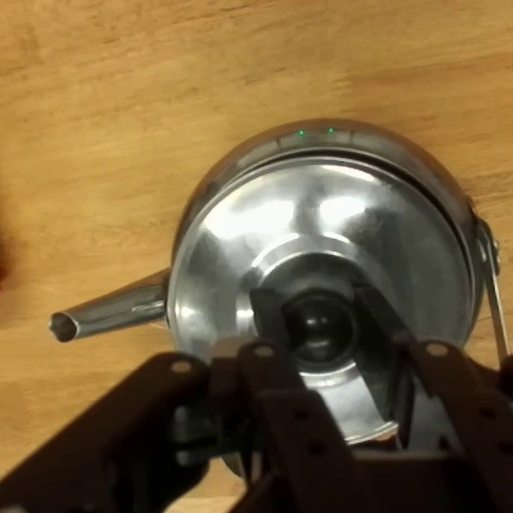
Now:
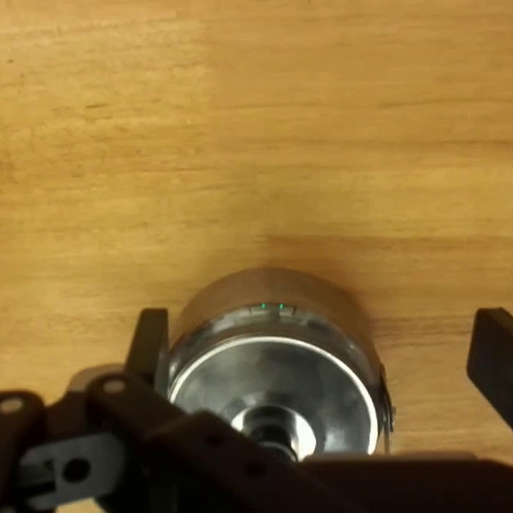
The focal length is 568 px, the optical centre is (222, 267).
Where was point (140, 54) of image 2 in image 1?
out of view
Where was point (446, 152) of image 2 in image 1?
out of view
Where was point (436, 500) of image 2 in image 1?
on the gripper
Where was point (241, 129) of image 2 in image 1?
out of view
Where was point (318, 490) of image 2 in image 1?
on the gripper
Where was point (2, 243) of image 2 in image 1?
[33, 142]
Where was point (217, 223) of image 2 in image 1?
[283, 72]
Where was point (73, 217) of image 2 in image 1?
[110, 94]
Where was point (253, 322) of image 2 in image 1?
moved
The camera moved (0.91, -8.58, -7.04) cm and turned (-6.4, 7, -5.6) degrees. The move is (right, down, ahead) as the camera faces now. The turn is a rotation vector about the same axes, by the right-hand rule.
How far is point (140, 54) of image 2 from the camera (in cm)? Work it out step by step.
Same point in image 1: out of view, so can't triangulate
Depth ≈ 28.0 cm
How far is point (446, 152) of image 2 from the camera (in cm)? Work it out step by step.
Same point in image 1: out of view, so can't triangulate
Depth ≈ 28.3 cm
